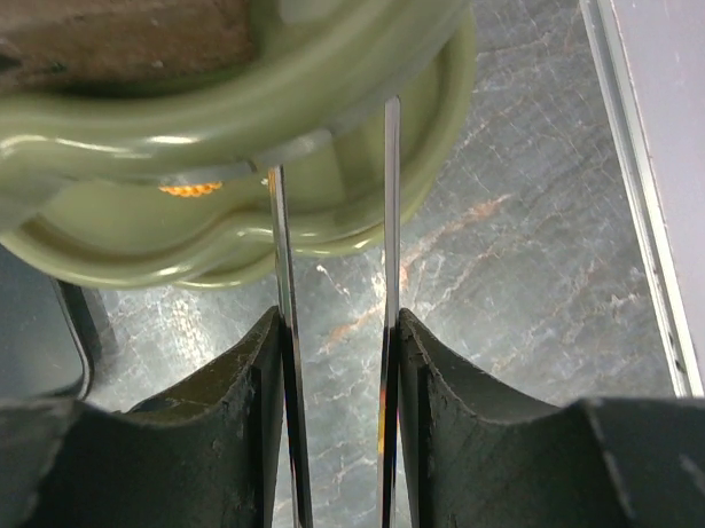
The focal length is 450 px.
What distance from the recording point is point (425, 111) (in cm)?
17.1

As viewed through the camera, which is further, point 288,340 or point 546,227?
point 546,227

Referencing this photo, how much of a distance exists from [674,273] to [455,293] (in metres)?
0.175

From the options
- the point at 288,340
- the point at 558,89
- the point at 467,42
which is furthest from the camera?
the point at 558,89

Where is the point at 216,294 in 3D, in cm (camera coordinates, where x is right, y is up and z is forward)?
(-10.1, -2.3, 33.2)

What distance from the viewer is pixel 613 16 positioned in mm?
330

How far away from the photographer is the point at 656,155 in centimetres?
34.3

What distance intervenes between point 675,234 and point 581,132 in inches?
4.53

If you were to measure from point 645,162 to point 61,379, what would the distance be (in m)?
0.471

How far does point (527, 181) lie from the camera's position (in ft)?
1.082

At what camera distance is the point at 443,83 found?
169mm

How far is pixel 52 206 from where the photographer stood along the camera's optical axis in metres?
0.185

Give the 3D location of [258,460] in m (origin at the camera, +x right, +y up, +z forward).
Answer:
(-0.019, -0.040, 0.090)

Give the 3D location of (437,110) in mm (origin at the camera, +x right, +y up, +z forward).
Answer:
(32, 58, 171)

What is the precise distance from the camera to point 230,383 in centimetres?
8.6

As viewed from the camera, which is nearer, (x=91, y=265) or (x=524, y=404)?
(x=524, y=404)

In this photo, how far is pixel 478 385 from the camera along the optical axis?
85 mm

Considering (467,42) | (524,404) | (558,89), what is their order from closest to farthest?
(524,404)
(467,42)
(558,89)

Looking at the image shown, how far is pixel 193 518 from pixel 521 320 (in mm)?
316

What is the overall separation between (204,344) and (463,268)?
0.662ft

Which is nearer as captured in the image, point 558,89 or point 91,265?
point 91,265

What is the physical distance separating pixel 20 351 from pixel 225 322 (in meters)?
0.157

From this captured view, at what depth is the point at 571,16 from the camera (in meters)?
0.320
